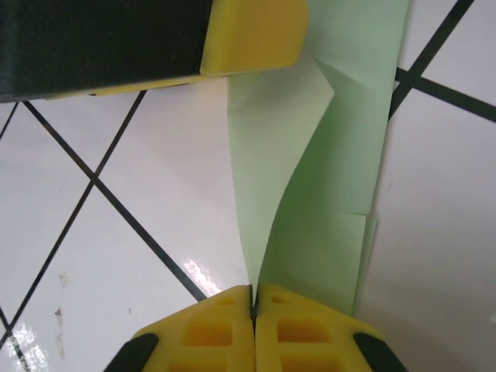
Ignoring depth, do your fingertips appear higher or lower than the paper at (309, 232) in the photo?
Lower.
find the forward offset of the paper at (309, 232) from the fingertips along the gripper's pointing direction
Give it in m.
0.015 m.
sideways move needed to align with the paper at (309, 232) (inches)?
Right 0.7 in.
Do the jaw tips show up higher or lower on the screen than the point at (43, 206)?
Lower.
